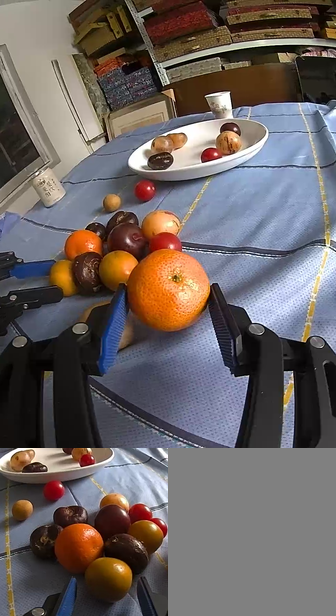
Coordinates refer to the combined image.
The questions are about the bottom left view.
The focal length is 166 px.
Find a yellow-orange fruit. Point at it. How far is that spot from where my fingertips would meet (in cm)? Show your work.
Where the fingertips would meet: at (106, 583), depth ≈ 13.1 cm
Yellow-orange fruit: at (109, 579), depth ≈ 11.5 cm
Forward = object depth - fingertip depth = 11.5 - 13.1 = -1.6 cm
Right of the fingertips ≈ 0.2 cm
Down from the fingertips ≈ -0.7 cm
Distance = √(forward² + right² + down²) = √((-1.6)² + 0.2² + (-0.7)²) = 1.8 cm
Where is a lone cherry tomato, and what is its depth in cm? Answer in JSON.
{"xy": [54, 490], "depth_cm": 22.2}
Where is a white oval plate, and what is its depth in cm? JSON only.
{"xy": [55, 476], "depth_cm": 23.5}
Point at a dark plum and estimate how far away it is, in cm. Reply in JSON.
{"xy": [112, 522], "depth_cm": 17.0}
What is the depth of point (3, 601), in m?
0.124
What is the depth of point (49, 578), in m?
0.149
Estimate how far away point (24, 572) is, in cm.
15.0
